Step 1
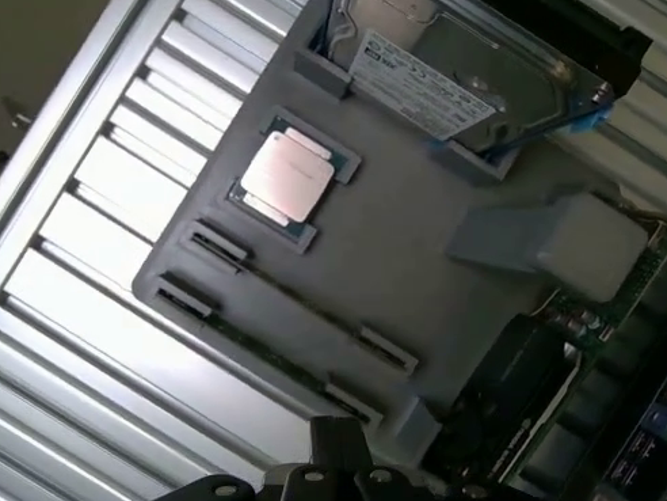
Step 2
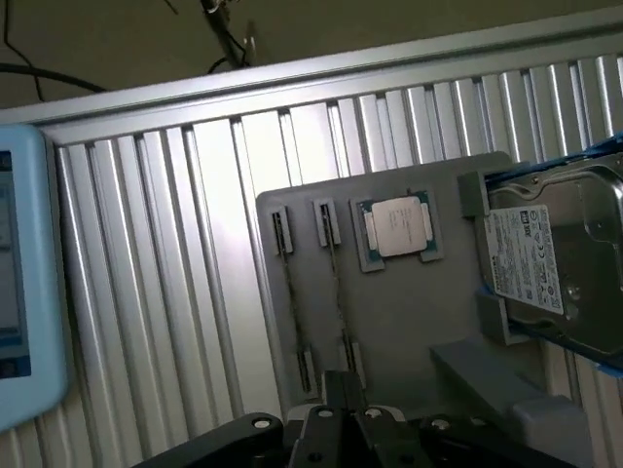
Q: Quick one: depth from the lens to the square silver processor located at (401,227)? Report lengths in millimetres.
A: 291 millimetres.
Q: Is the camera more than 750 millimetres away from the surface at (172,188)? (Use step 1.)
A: No.
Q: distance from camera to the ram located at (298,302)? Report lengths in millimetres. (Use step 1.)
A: 301 millimetres.
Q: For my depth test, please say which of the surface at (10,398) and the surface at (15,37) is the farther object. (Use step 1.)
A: The surface at (15,37).
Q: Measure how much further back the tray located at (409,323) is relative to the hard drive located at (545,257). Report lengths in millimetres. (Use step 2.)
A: 91 millimetres.
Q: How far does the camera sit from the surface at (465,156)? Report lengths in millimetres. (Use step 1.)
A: 277 millimetres.
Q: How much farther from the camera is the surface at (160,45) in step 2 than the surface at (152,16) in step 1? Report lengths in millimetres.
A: 899 millimetres.
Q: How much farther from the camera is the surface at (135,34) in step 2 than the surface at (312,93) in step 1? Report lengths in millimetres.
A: 902 millimetres.
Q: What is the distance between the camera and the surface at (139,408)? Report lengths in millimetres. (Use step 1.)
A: 316 millimetres.
